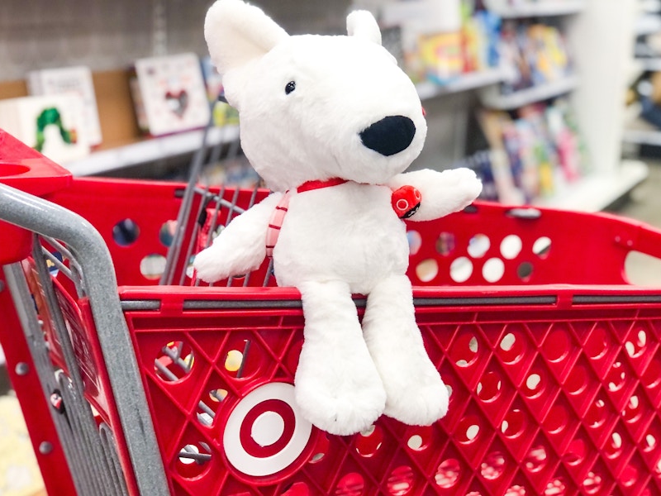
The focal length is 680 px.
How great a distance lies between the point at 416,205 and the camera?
2.71 feet

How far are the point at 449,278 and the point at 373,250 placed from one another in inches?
23.0

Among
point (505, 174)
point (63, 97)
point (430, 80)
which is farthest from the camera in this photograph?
point (505, 174)

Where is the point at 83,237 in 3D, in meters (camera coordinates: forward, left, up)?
(0.57, 0.20, 0.01)

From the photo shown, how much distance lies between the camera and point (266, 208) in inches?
32.0

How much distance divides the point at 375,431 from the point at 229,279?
10.6 inches

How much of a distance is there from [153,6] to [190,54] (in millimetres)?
202

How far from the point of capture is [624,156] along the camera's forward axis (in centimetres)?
513

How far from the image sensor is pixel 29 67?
173 centimetres

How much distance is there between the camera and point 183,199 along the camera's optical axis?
3.66ft

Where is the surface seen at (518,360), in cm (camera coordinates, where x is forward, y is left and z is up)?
(85, -23, -14)

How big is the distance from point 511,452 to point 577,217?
1.97 ft

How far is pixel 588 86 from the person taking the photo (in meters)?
3.54

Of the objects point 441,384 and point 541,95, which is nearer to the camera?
point 441,384

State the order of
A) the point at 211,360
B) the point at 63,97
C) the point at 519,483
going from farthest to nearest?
the point at 63,97
the point at 519,483
the point at 211,360

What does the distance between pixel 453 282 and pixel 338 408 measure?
0.68 meters

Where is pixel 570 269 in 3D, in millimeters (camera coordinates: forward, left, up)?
(1376, -484, -43)

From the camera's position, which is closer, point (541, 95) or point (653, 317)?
point (653, 317)

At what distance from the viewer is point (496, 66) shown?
2814mm

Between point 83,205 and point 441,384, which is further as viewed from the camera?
point 83,205

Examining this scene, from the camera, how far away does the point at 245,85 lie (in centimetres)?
78

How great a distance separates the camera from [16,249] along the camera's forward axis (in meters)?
0.66

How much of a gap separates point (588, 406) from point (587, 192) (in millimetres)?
2742
